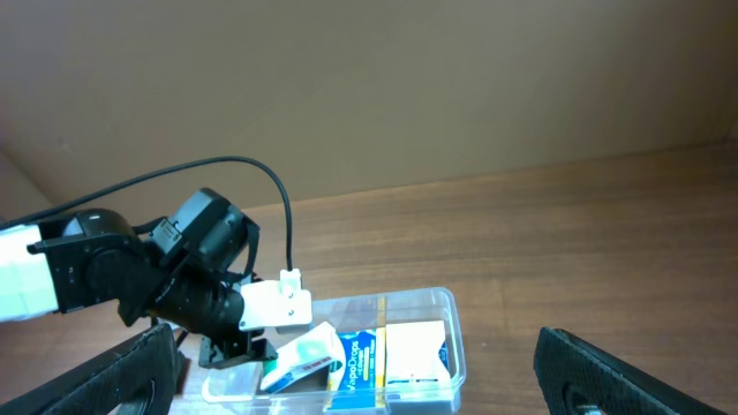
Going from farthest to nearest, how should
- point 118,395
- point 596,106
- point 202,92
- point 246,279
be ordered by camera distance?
point 202,92
point 596,106
point 246,279
point 118,395

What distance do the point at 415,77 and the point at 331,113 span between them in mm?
178

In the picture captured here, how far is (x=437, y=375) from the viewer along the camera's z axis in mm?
451

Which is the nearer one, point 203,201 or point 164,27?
point 203,201

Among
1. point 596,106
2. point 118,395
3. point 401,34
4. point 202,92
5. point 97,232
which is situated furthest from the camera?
point 202,92

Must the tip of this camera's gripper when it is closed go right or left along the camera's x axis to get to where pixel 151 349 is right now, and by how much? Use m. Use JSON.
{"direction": "left", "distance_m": 0.046}

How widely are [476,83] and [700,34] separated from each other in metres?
0.346

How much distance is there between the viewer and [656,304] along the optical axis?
19.50 inches

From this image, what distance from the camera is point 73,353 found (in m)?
0.693

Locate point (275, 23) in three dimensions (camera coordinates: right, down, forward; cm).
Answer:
(-15.7, -31.6, 64.5)

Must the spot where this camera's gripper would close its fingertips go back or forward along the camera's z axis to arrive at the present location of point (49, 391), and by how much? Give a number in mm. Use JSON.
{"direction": "back", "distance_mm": 36}

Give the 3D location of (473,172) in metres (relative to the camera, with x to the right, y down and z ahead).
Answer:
(0.231, -0.072, 0.804)

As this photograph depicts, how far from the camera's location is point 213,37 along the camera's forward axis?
67.1cm

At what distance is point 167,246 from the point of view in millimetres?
325

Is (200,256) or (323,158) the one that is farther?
(323,158)

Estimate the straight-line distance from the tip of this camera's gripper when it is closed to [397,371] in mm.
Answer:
410

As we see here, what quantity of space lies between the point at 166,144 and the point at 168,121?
6.3 centimetres

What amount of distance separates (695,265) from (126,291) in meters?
0.696

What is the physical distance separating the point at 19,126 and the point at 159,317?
827mm

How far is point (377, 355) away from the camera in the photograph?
1.623ft

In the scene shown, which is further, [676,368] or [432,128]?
[432,128]

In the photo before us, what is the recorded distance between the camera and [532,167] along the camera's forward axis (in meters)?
0.783

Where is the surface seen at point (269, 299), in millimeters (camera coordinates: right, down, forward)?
(-100, 97, 389)

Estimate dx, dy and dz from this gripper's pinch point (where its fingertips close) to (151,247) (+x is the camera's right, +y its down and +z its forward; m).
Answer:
(-0.187, 0.001, 0.230)

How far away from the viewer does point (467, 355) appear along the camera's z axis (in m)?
0.506

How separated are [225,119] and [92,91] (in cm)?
27.6

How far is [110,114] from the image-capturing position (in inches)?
31.42
